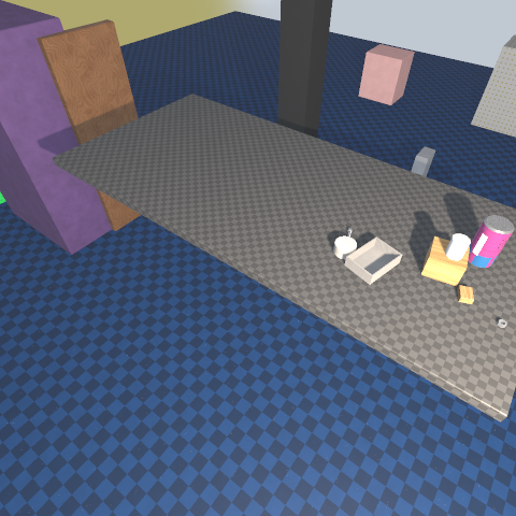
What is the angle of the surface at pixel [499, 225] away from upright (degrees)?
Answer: 88°
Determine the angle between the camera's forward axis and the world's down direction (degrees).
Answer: 44°
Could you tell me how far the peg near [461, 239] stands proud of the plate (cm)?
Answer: 4.8 cm
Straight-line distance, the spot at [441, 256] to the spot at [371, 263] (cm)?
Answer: 16.0 cm
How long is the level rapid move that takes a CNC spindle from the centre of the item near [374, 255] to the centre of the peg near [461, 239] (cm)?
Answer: 17.6 cm
